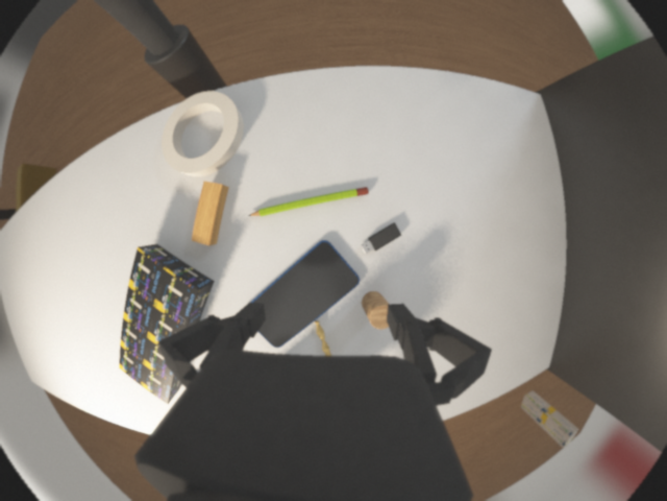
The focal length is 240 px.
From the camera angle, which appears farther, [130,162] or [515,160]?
[515,160]

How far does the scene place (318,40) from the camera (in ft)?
3.300

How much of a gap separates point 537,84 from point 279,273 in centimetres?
234.2

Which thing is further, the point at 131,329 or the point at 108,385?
the point at 108,385

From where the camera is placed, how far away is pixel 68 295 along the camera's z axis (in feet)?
0.876

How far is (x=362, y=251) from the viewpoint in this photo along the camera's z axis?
291 mm

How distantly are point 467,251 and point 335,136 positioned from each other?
0.235 meters

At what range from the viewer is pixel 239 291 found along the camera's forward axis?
0.287 m

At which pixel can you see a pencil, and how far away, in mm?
(311,201), 272 mm

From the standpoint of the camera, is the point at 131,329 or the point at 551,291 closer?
the point at 131,329

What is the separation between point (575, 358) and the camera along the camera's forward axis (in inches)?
10.80

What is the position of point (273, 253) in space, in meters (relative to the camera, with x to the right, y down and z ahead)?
(-0.073, 0.003, 0.285)

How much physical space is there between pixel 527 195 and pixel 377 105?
0.282 m

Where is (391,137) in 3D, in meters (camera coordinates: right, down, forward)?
(0.074, -0.144, 0.277)

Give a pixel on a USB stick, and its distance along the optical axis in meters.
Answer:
(381, 238), 0.281 meters

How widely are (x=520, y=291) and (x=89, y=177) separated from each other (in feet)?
2.537

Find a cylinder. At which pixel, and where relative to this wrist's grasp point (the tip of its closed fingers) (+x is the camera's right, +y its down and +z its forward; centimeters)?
[375,309], offset (5.0, 2.1, 9.3)

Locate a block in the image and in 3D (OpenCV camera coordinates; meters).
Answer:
[210,213], at (-0.144, -0.043, 0.253)

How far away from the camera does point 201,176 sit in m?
0.268

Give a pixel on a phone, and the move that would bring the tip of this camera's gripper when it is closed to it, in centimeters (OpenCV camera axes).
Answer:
(304, 292), offset (-2.9, 1.0, 13.2)

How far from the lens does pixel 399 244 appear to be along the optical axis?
11.52 inches

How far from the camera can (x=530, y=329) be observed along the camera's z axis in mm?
327

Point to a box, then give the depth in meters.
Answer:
(157, 315), 0.239 meters
